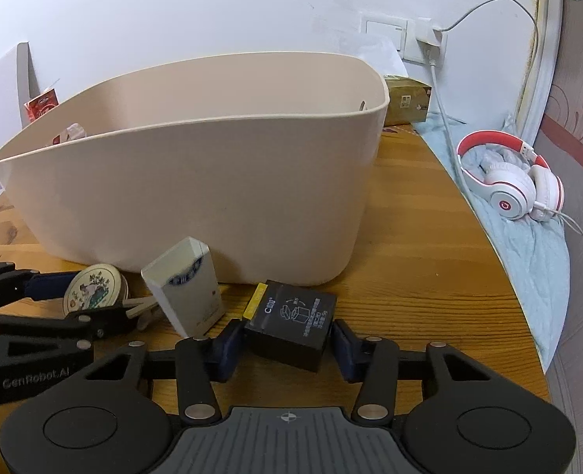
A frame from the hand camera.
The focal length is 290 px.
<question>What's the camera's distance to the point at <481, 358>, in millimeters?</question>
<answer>146</answer>
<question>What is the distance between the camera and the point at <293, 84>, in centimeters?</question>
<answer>25.9</answer>
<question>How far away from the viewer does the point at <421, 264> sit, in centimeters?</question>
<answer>20.4</answer>
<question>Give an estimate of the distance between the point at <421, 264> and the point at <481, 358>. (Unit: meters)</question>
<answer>0.083</answer>
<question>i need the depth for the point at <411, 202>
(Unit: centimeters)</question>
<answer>26.0</answer>
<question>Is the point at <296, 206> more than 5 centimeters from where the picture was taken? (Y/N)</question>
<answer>Y</answer>
